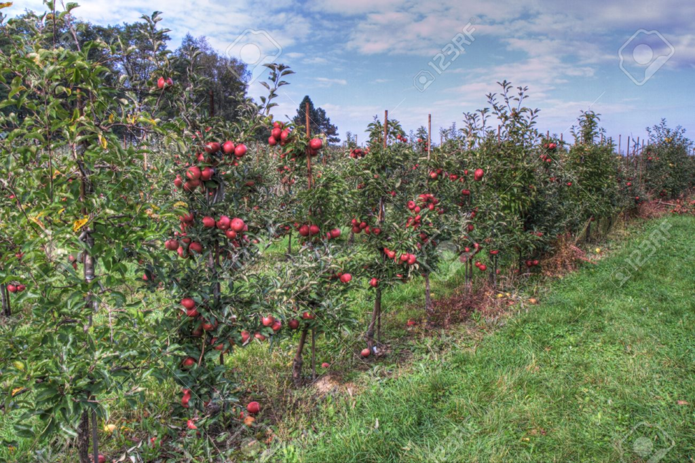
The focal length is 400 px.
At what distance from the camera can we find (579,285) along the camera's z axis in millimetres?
5656

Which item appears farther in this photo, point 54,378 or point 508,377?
point 508,377

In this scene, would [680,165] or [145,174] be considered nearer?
[145,174]

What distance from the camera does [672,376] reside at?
3354 mm

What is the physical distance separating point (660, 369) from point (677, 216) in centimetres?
1033

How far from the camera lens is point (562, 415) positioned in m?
2.96

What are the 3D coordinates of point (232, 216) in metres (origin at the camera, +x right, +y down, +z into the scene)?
(-0.83, -0.10, 2.85)

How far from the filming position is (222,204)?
2.71m

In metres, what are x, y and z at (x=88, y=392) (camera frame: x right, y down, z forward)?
(-1.29, 0.80, 1.98)

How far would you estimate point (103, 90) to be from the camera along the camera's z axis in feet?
6.66

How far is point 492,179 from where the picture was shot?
5.80 meters

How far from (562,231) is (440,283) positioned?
2.37 metres

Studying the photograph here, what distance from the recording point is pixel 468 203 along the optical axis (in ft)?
18.9

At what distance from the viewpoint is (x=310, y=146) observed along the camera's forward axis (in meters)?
3.23

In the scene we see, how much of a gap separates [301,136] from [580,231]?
6988mm

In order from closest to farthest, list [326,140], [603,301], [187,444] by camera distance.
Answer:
[187,444] < [326,140] < [603,301]

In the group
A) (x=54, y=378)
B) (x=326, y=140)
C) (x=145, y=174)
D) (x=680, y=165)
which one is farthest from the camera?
(x=680, y=165)

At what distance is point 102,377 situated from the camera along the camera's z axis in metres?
1.96

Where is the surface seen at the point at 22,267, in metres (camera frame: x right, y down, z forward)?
(-1.45, 0.16, 1.77)

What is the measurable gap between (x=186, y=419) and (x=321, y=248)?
1581 millimetres

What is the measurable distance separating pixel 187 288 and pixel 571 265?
6056 millimetres

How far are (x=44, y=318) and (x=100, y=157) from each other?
2.74 feet

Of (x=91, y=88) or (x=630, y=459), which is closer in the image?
(x=91, y=88)
